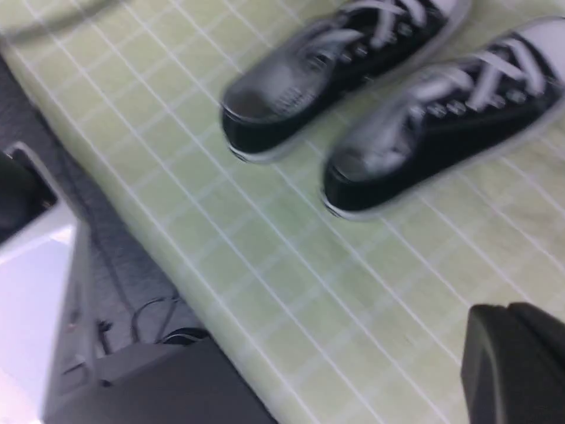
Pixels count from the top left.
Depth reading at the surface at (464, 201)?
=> 48.7 centimetres
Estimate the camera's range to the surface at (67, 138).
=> 58.3 centimetres
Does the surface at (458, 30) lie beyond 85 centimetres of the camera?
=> no
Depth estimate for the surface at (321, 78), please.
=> 46.2 centimetres
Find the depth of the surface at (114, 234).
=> 127.3 centimetres
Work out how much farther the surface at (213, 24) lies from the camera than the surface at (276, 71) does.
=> 13.4 centimetres
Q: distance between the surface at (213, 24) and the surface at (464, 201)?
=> 33.4 centimetres
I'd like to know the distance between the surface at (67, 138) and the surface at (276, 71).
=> 25.8 centimetres
